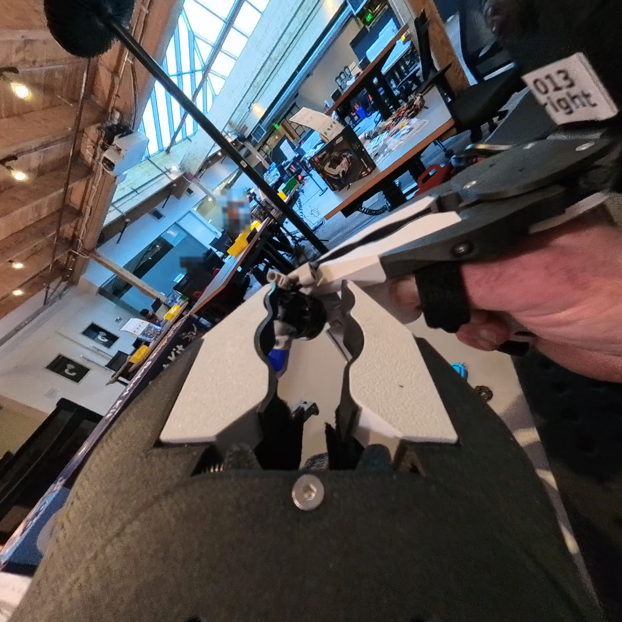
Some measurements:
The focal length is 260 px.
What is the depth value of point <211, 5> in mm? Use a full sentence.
Point <211, 5> has a depth from the camera of 4774 millimeters.
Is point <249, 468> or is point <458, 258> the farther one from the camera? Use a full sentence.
Checking point <249, 468> against point <458, 258>, the farther from the camera turns out to be point <458, 258>.
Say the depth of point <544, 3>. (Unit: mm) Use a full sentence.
In camera coordinates, point <544, 3> has a depth of 92 millimeters.
